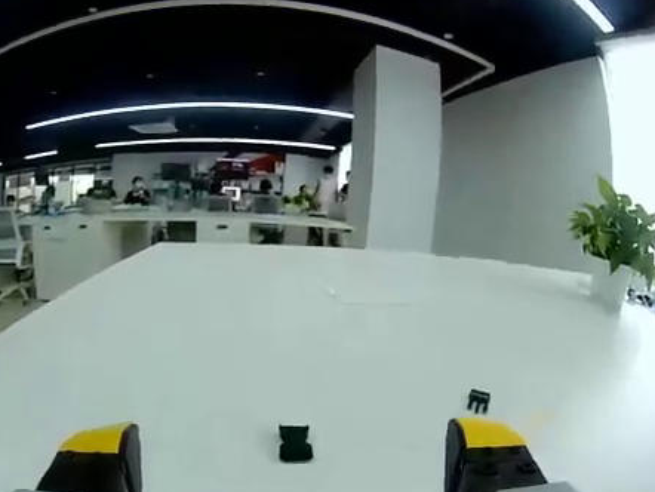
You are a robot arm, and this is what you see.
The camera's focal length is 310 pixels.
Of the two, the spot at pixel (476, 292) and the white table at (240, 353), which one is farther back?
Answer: The spot at pixel (476, 292)
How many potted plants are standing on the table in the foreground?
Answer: There is one potted plant on the table.
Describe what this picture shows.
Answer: A gripper with yellow and black fingers is held over a white table with two small black objects and a potted plant, in an office with people at desks in the background.
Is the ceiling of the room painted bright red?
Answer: No, it is black.
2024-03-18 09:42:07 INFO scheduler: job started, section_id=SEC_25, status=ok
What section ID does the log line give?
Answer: The section ID is SEC_25.
